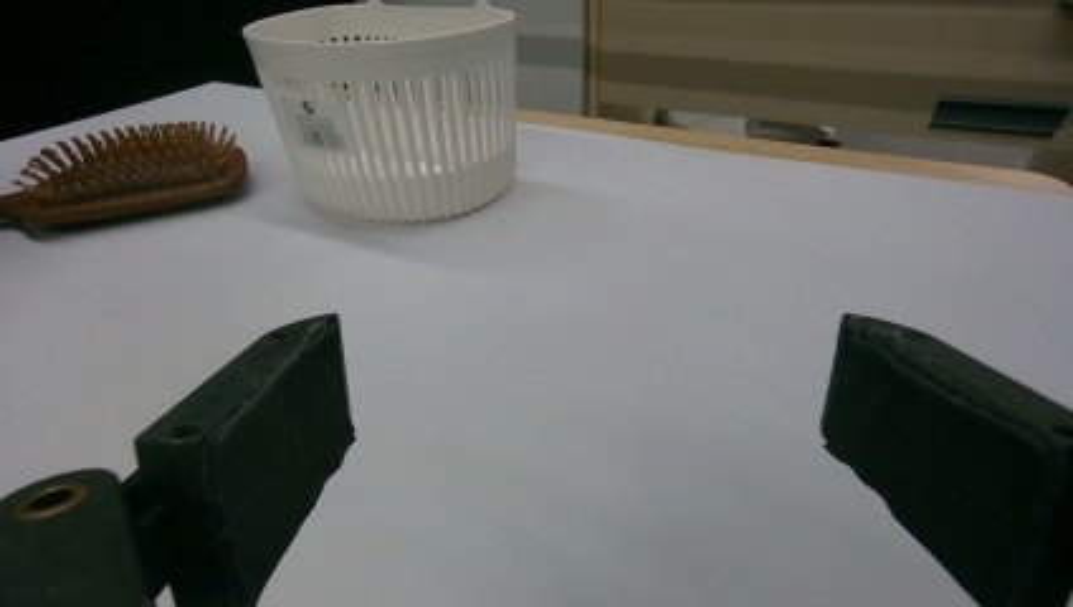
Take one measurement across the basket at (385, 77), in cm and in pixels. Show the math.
Physical size ~ 13.2 cm
Edges: (274, 111), (512, 111)
Apparent size = 512 - 274 = 238 px
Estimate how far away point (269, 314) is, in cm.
25.5
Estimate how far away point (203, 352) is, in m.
0.23
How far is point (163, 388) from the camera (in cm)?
21.7
